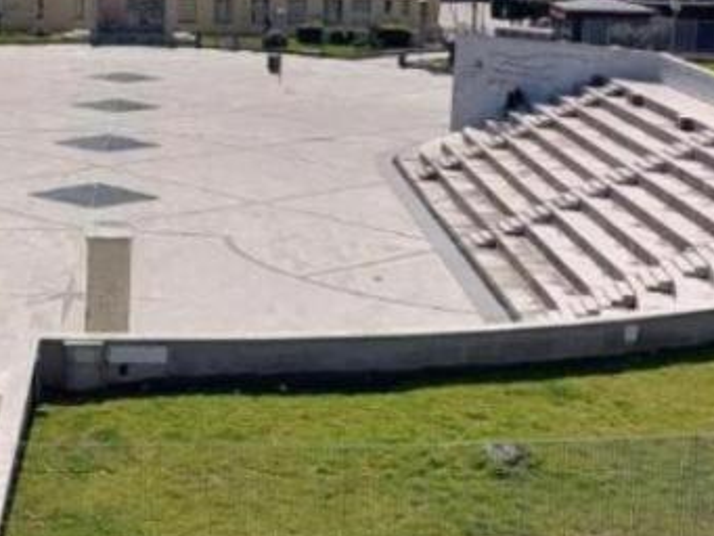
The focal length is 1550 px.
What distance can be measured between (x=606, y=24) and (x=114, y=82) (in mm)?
14967

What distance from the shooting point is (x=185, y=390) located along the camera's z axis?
17.7 metres

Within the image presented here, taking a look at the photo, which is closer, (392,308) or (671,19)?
(392,308)

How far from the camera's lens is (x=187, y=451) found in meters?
13.6

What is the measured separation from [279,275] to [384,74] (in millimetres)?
27694

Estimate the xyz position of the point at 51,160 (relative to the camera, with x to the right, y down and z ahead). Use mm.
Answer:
(-6933, -2435, 34798)

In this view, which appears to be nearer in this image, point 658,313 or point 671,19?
point 658,313

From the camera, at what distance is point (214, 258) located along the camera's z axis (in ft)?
88.0

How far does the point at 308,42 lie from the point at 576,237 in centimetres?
3311

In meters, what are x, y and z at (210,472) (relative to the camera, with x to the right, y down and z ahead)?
(-1.40, 1.94, 14.91)

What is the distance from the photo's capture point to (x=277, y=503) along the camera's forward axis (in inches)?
539

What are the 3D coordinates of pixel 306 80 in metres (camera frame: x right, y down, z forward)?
(-1.63, -6.06, 50.33)

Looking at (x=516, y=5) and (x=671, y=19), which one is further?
(x=516, y=5)

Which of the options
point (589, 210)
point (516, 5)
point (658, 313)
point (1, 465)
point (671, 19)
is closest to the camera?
point (1, 465)

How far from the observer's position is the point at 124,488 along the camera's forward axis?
552 inches

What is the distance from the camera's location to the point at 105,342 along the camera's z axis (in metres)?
17.6

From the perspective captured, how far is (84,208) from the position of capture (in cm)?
2994

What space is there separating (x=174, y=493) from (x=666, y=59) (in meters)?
26.6

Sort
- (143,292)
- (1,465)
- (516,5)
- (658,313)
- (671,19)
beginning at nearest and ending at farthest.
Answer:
(1,465)
(658,313)
(143,292)
(671,19)
(516,5)

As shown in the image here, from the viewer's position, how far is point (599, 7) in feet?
143

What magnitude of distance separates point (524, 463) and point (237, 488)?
8.36 feet

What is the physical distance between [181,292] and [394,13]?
129 ft

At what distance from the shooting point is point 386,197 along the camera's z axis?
33041 mm
